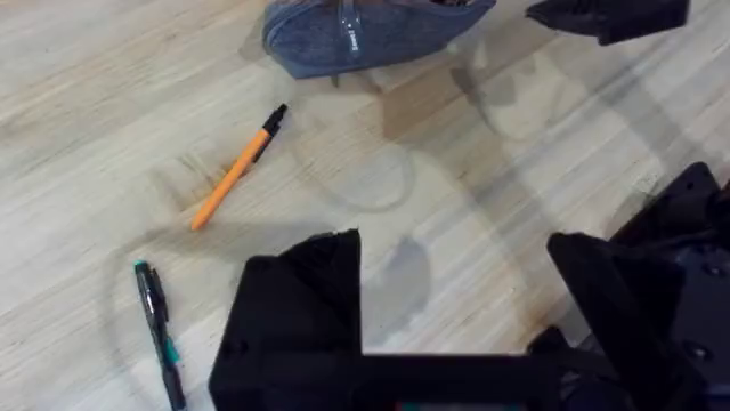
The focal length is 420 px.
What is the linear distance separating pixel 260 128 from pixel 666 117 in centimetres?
53.6

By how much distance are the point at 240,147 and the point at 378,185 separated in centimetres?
14.2

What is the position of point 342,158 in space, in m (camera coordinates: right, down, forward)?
(-0.020, -0.053, 0.425)

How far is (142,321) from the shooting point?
0.357m

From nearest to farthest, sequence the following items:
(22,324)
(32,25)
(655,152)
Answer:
1. (22,324)
2. (32,25)
3. (655,152)

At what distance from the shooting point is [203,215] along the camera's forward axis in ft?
1.224

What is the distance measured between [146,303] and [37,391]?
0.337 ft

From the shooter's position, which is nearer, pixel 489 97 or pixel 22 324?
pixel 22 324

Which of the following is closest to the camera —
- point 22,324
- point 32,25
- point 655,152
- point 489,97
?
point 22,324

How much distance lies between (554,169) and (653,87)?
0.685 ft

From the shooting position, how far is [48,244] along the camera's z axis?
0.344 m

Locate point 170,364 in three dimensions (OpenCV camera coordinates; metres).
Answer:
(-0.162, 0.131, 0.353)

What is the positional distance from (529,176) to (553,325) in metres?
0.173

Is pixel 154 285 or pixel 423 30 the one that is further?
pixel 423 30

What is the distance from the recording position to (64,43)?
1.198 ft

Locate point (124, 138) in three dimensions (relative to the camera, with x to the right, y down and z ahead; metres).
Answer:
(-0.211, -0.063, 0.370)

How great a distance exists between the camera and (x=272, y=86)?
0.413 m

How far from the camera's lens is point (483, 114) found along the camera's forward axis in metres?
0.479

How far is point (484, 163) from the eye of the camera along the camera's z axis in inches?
18.58

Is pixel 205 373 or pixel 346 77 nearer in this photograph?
pixel 205 373

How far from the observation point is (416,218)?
440 millimetres

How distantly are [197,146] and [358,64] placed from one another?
0.590ft

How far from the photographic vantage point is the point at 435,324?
43.2 cm
